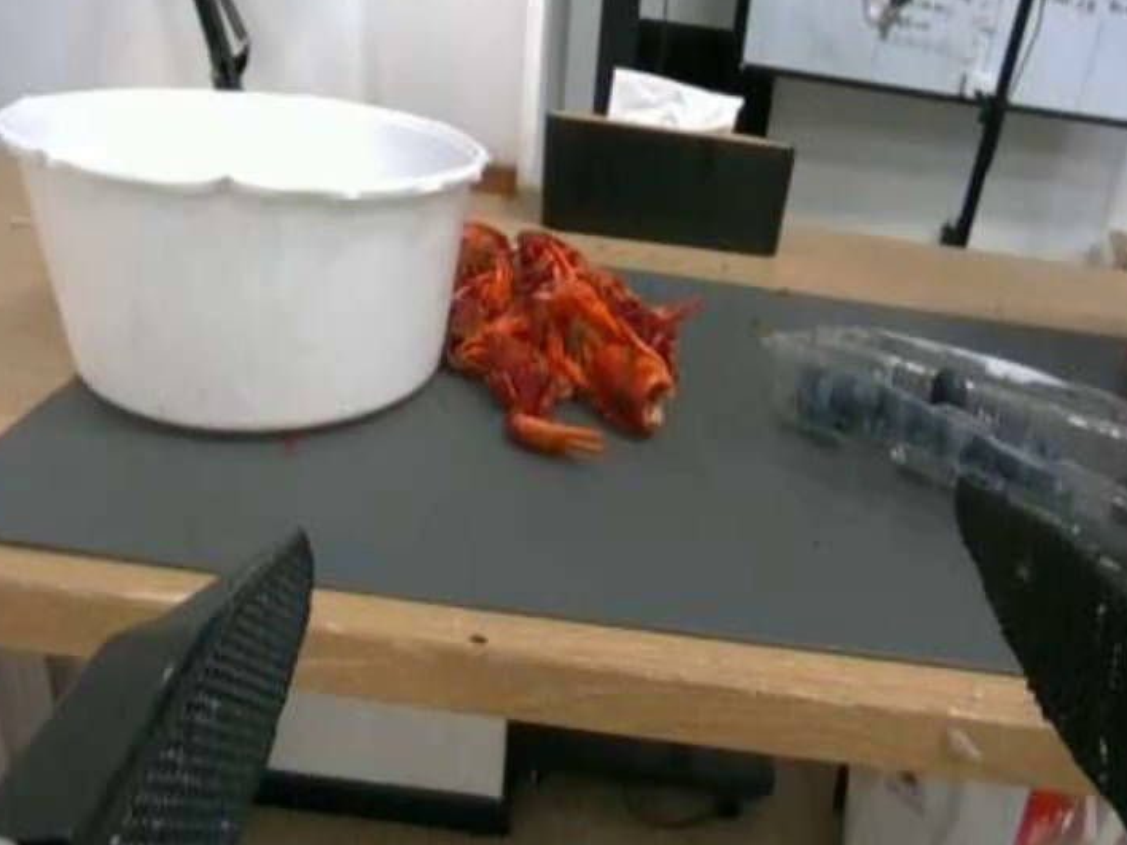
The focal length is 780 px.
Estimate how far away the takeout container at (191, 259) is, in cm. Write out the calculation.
Real size: about 17.7 cm
Edges: (45, 254), (454, 269)
Apparent size = sqrt((454 - 45)^2 + (269 - 254)^2) = 409 px
Depth = focal length * real size / apparent size = 780 * 17.7 / 409 = 33.8 cm
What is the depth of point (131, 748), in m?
0.072
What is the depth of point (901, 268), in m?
0.771
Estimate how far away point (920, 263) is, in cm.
79.6
